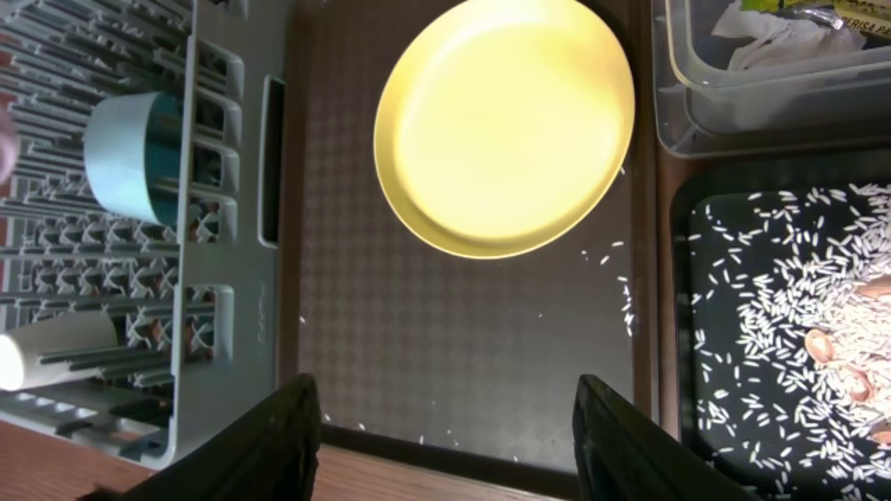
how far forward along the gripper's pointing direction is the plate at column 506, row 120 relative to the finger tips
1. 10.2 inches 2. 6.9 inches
1

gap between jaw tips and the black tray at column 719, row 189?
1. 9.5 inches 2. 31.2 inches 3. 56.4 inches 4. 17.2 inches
1

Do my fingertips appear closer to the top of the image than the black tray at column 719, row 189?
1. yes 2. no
2

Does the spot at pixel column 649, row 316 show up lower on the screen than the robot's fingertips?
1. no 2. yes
1

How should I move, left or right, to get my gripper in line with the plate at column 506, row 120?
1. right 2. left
1

